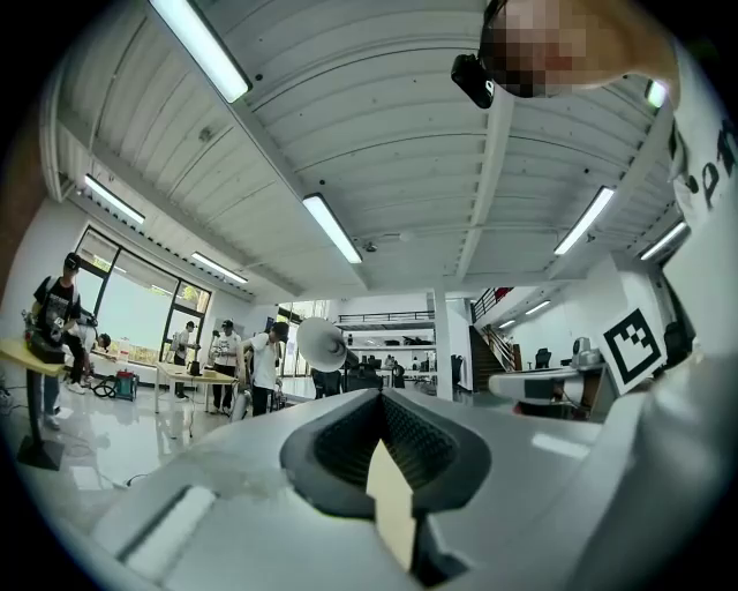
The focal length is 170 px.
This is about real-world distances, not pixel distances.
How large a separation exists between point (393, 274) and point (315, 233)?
1.48 m

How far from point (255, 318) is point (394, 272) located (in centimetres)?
377.7

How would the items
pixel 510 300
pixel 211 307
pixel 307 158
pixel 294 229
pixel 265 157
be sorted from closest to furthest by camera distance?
1. pixel 265 157
2. pixel 307 158
3. pixel 294 229
4. pixel 211 307
5. pixel 510 300

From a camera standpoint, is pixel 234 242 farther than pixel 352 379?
Yes

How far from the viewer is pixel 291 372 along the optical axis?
5010mm

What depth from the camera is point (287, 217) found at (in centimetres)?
179.6

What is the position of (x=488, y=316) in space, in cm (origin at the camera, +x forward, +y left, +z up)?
(482.3, -359.4, -56.4)

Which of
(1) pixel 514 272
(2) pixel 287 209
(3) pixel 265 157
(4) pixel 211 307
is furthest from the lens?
(4) pixel 211 307

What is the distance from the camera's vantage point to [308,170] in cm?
127.0

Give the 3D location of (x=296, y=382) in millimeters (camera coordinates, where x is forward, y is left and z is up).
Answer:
(4920, 2386, -2646)

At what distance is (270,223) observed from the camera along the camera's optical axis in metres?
1.86

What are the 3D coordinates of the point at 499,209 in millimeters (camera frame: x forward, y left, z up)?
(1535, -1393, 980)

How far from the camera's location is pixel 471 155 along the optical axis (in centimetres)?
106.4

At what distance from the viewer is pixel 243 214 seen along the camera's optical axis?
1671 mm

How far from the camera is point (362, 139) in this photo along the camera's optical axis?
103.9 centimetres

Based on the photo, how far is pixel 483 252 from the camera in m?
2.24

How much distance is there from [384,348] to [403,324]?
45.8 cm

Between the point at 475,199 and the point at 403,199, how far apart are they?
0.74 m

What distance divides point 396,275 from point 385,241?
2.970 ft

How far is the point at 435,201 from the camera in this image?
1.56 meters

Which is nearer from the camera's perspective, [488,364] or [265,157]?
[265,157]

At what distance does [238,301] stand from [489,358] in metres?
6.94

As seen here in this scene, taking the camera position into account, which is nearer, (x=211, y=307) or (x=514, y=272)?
(x=514, y=272)
